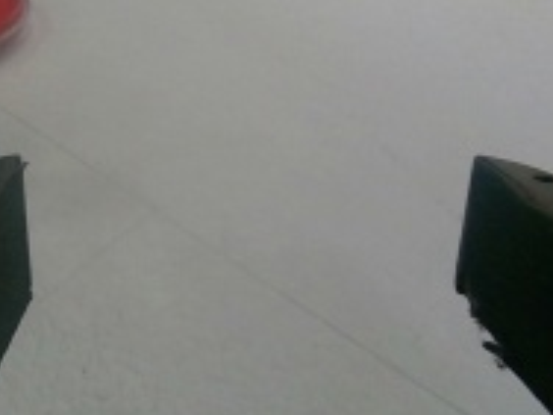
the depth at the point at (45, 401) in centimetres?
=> 16.5 centimetres.
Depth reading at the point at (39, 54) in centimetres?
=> 27.2 centimetres.
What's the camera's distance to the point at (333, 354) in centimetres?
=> 19.1 centimetres.
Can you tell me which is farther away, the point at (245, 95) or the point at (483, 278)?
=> The point at (245, 95).
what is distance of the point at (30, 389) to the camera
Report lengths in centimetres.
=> 16.7 centimetres.
